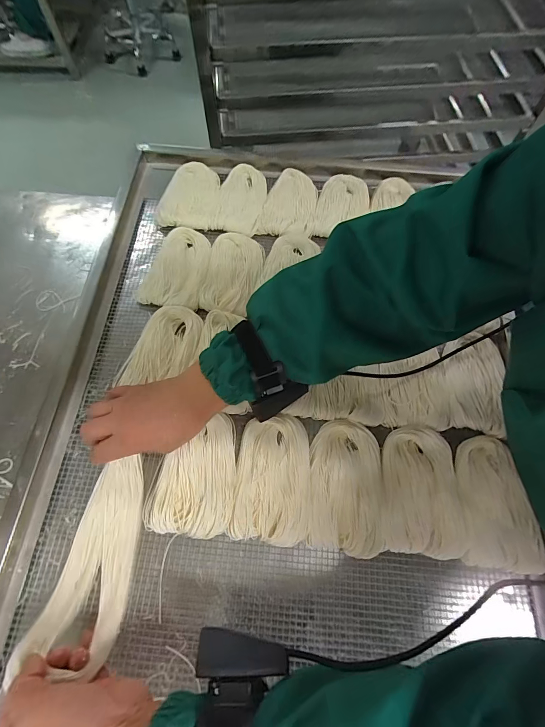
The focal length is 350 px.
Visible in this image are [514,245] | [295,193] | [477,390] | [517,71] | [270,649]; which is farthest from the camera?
[517,71]

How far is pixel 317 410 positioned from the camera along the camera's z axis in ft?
1.414

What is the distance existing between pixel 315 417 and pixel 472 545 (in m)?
0.215

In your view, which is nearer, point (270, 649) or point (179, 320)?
point (270, 649)

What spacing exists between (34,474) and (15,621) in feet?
0.465

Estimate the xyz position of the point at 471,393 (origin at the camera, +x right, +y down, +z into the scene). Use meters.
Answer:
(0.254, 0.038, 0.440)

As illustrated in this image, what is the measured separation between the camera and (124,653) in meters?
0.344

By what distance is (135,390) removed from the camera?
0.391 meters

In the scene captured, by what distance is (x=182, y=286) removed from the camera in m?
0.492

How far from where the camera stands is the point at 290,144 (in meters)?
0.936

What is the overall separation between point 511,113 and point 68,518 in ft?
4.387

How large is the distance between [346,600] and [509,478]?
230mm

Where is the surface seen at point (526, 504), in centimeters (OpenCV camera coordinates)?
(28.1, 15.6, 38.3)

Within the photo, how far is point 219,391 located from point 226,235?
0.946 ft

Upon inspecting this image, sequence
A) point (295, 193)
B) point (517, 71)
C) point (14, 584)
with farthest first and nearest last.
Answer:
point (517, 71)
point (295, 193)
point (14, 584)

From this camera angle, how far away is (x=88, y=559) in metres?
0.359

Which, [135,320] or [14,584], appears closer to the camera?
[14,584]

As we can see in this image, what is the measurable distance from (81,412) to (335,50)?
39.88 inches

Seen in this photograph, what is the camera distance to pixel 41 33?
5.071 ft

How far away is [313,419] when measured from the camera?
17.03 inches

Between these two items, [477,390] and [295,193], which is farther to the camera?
[295,193]

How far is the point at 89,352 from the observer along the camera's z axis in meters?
0.469

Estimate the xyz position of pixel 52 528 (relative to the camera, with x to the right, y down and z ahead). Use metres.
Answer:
(-0.247, 0.185, 0.387)
